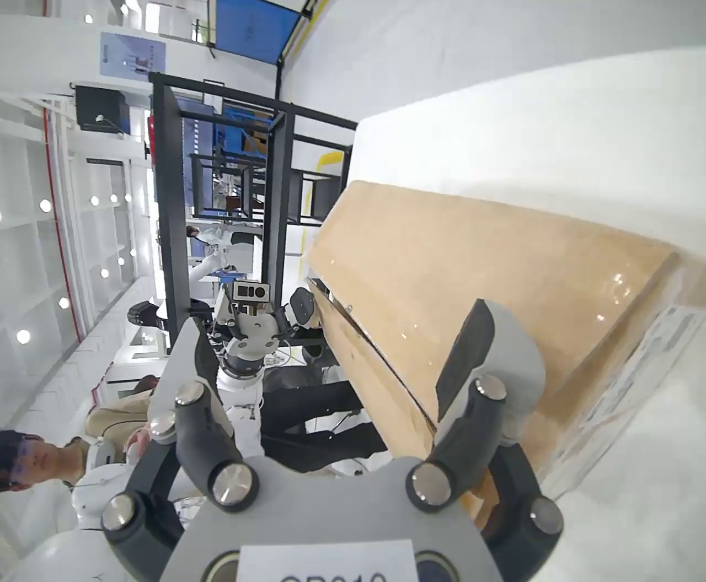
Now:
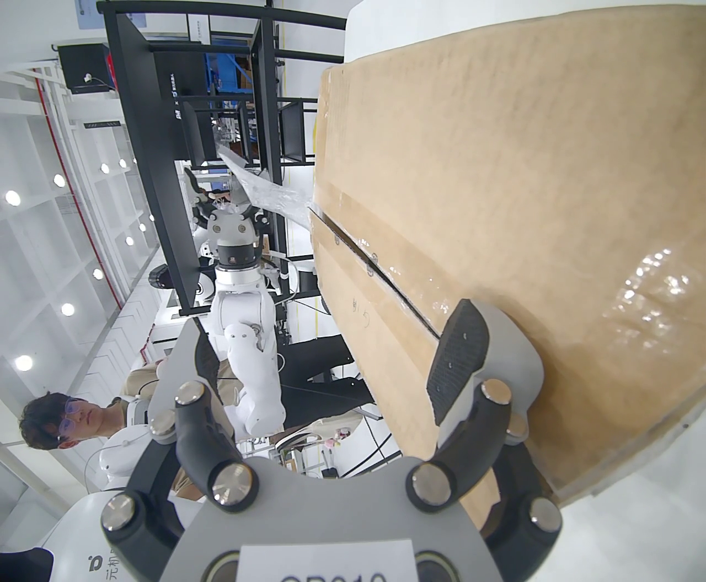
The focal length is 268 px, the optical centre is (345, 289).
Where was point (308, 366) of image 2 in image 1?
[286, 415]
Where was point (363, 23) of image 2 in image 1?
[375, 133]
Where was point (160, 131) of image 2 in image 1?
[178, 182]
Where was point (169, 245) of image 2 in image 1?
[171, 282]
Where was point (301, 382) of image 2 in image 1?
[278, 433]
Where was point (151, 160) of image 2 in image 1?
[169, 203]
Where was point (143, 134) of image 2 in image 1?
[167, 184]
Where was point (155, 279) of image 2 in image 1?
[134, 315]
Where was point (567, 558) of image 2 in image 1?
out of view
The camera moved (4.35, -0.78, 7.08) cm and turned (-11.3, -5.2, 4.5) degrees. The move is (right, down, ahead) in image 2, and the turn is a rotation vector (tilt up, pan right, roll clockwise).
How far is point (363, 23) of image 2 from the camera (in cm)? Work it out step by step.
Match in image 1: (375, 133)
Lens distortion: too large to triangulate
Depth ≈ 42.4 cm
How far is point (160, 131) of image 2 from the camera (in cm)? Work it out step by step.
Match in image 1: (178, 182)
Lens distortion: too large to triangulate
Depth ≈ 77.9 cm
